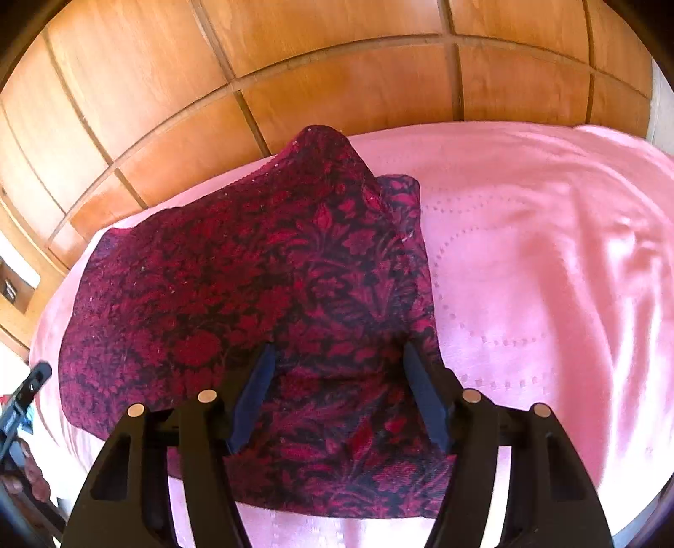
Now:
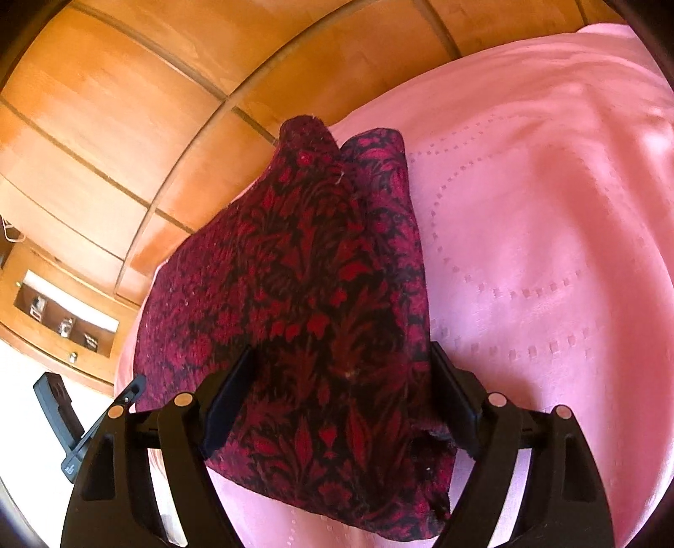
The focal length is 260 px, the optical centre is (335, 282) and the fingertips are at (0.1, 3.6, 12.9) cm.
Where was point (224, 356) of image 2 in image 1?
[241, 363]
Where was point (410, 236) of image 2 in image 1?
[428, 280]
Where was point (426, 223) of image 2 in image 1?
[431, 272]
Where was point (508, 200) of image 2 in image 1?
[497, 269]
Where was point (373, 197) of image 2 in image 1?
[402, 238]
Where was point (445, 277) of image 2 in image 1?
[444, 321]
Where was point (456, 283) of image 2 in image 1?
[453, 327]
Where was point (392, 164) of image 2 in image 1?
[416, 212]
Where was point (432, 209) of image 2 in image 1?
[435, 261]
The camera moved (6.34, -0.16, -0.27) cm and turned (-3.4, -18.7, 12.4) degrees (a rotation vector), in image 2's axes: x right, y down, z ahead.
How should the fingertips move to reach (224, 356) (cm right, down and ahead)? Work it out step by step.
In image 1: (241, 363)
Lens distortion: small
Without the rotation = (241, 363) rotated by (3.4, 18.7, -12.4) degrees = (346, 351)
Disparity in x = 346 - 224 = 122 px
Pixels from centre = 346 - 335 = 11 px
Depth = (focal length × move right - pixels from centre × move ahead) / disparity = (260 × 6.34 - 11 × (-0.27)) / 122 = (1648.4 - (-2.97)) / 122 = 1651.37 / 122 = 13.5 cm
Right of the camera ≈ -6.4 cm
Down from the camera ≈ 4.2 cm
Offset = (right, down, depth) - fingertips = (-6.4, 4.2, 13.5) - (0.1, 3.6, 12.9) = (-6.5, 0.6, 0.6) cm
Between the fingers? no
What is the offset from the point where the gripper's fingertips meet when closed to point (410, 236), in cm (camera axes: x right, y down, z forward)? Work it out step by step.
In image 1: (428, 280)
Lens distortion: small
Without the rotation = (428, 280) rotated by (3.4, 18.7, -12.4) degrees = (536, 228)
Disparity in x = 536 - 410 = 126 px
Pixels from centre = 536 - 335 = 201 px
Depth = (focal length × move right - pixels from centre × move ahead) / disparity = (260 × 6.34 - 201 × (-0.27)) / 126 = (1648.4 - (-54.27)) / 126 = 1702.67 / 126 = 13.5 cm
Right of the camera ≈ 4.0 cm
Down from the camera ≈ -2.5 cm
Offset = (right, down, depth) - fingertips = (4.0, -2.5, 13.5) - (0.1, 3.6, 12.9) = (3.9, -6.1, 0.6) cm
Between the fingers? no
